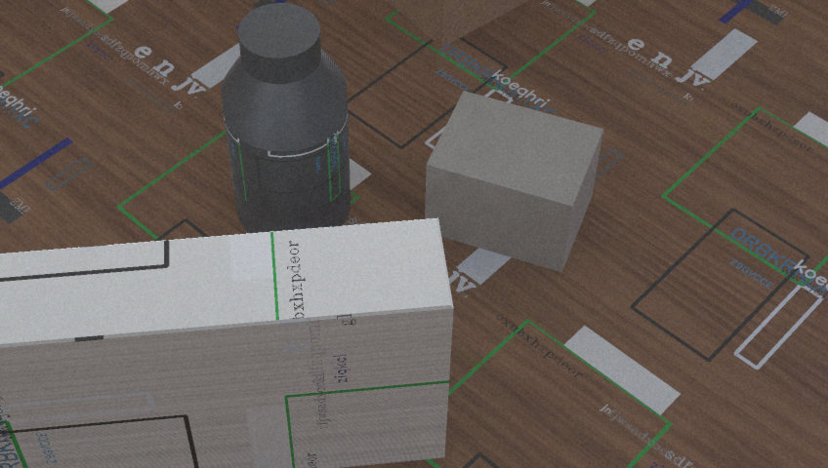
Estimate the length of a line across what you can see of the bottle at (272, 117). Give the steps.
Actual size ≈ 4.6 cm
Edges: (225, 121), (346, 111)
Size in the image = √((346 − 225)² + (121 − 111)²) = 121 px
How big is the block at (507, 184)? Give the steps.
Actual size ≈ 6.0 cm
Edges: (488, 249), (530, 109)
Size in the image = √((530 − 488)² + (249 − 109)²) = 146 px
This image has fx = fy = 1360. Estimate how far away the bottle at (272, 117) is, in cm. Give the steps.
Distance = focal length × actual size ÷ size in the image = 1360 × 4.6 ÷ 121 = 51.7 cm
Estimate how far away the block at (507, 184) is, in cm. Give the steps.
Distance = focal length × actual size ÷ size in the image = 1360 × 6.0 ÷ 146 = 55.9 cm
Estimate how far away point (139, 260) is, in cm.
43.3
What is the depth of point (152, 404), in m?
0.446
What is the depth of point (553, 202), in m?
0.522
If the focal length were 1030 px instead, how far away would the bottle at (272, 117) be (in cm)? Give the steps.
Distance = focal length × actual size ÷ size in the image = 1030 × 4.6 ÷ 121 = 39.2 cm
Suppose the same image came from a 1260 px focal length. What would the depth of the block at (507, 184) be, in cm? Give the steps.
Distance = focal length × actual size ÷ size in the image = 1260 × 6.0 ÷ 146 = 51.8 cm
